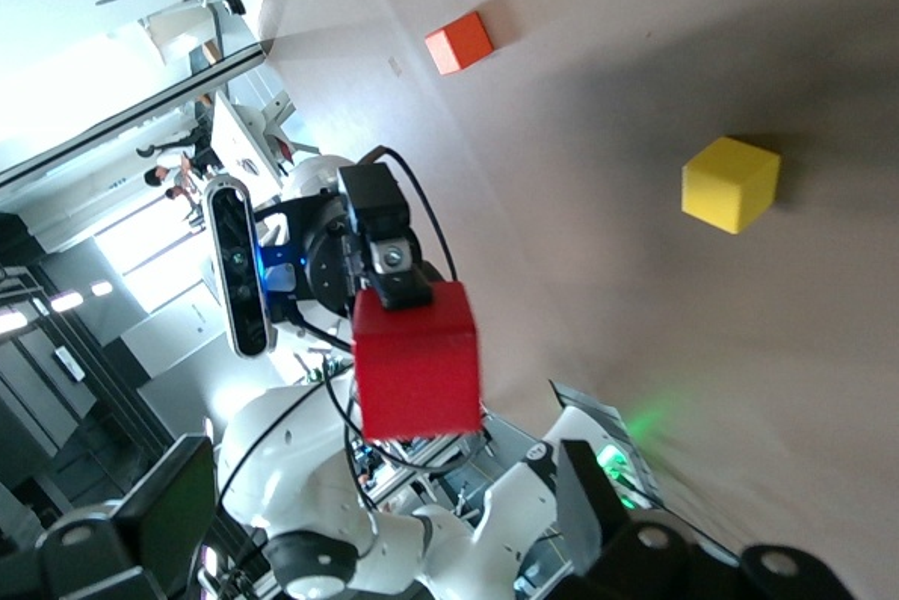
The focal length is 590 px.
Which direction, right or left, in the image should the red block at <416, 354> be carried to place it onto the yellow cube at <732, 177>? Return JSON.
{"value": "right"}
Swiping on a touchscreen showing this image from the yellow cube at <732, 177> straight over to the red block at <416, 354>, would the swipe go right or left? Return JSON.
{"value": "left"}
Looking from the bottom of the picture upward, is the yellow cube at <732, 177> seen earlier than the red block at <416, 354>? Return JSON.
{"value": "no"}
